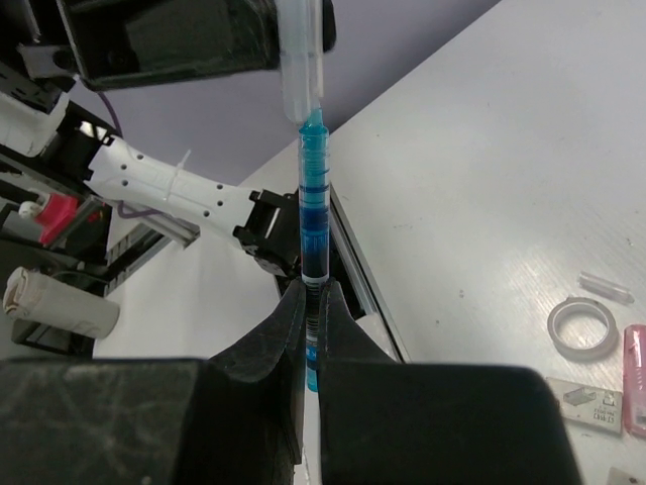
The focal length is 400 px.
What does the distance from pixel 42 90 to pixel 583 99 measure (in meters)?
0.523

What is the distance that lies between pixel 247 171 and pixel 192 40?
2.188 ft

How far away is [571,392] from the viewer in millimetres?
321

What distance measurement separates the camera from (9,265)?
1.851 metres

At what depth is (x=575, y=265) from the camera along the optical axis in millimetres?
378

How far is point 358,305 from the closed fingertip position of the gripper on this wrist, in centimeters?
35.1

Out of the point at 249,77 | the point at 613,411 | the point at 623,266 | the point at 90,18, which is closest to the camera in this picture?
the point at 90,18

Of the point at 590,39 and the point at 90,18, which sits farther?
the point at 590,39

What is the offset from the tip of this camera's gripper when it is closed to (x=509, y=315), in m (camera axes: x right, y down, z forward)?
(0.182, 0.056, 0.242)

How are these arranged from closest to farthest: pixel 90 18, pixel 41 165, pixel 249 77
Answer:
pixel 90 18
pixel 41 165
pixel 249 77

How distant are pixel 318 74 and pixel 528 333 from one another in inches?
14.10

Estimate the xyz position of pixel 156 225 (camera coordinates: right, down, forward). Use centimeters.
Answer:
(-33.0, -2.6, 74.4)

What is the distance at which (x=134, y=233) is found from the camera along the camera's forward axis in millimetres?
969

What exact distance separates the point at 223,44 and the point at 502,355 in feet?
1.226

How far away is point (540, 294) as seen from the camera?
1.258ft

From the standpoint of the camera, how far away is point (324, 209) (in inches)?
4.53

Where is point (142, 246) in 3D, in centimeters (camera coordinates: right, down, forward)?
(-44.0, 1.5, 91.7)

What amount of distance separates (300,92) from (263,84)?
604 mm

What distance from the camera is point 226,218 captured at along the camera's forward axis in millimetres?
441

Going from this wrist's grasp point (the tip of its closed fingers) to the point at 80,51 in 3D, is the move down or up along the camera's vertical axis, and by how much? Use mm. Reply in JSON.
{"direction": "up", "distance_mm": 79}

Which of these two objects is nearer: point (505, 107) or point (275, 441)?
point (275, 441)

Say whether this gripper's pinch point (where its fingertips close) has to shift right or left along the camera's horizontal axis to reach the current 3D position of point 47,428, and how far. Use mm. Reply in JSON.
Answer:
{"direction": "left", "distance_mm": 16}

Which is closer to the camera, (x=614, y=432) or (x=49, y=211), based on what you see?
(x=614, y=432)

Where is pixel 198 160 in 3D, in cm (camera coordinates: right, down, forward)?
(-24.1, -14.4, 71.5)

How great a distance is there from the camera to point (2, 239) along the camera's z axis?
5.641 ft

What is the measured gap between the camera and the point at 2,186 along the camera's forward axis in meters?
1.155

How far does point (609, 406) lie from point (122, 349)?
774 millimetres
